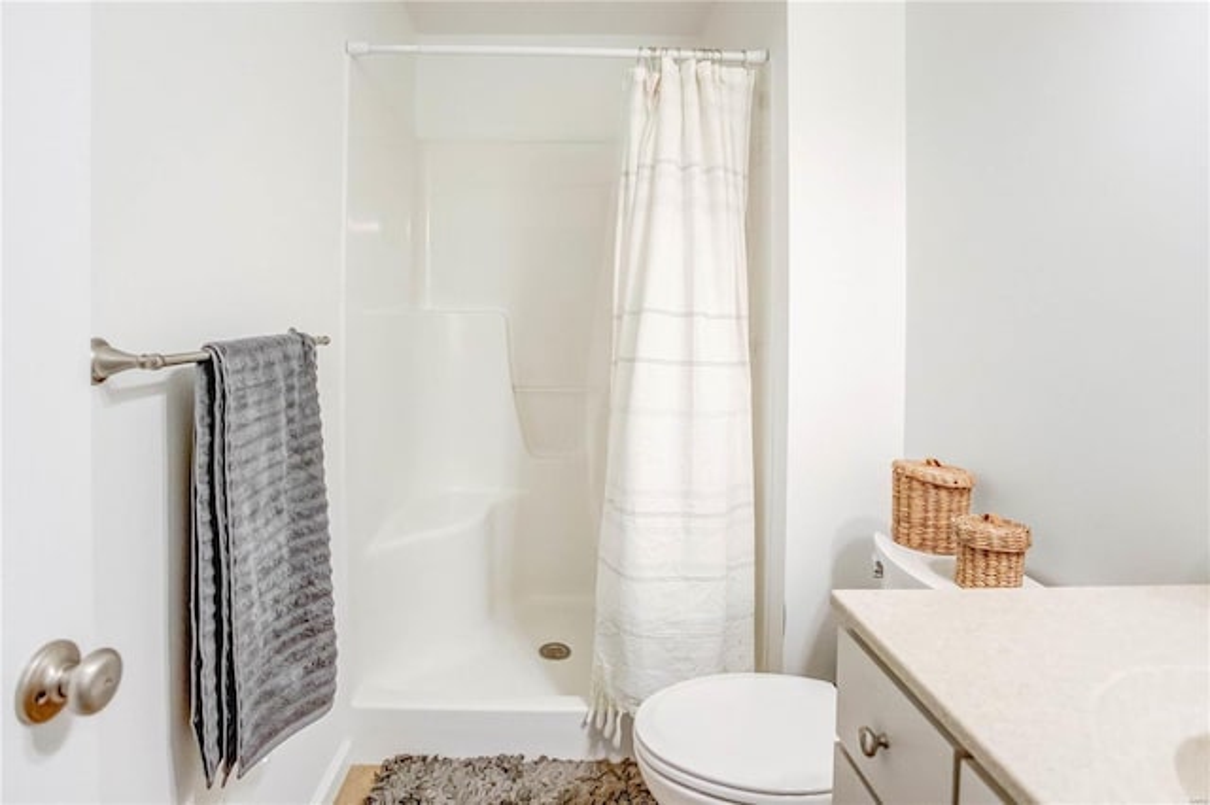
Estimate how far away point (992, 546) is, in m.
1.110
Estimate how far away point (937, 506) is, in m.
1.354
